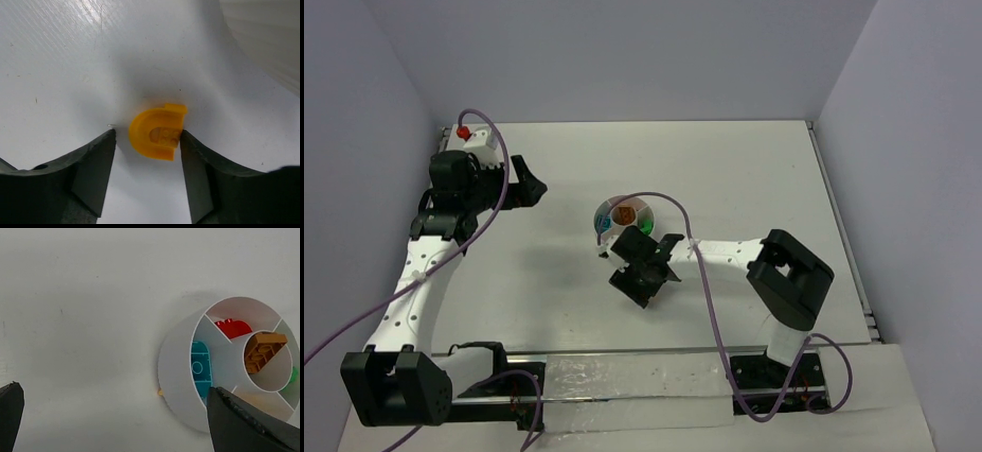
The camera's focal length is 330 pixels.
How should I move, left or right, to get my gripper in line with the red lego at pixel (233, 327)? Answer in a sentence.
In this image, the red lego at pixel (233, 327) sits on the gripper's right.
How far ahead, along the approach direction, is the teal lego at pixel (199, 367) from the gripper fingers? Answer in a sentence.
The axial distance from the jaws to the teal lego at pixel (199, 367) is 132 mm.
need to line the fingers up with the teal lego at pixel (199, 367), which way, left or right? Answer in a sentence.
The teal lego at pixel (199, 367) is positioned to the gripper's right.
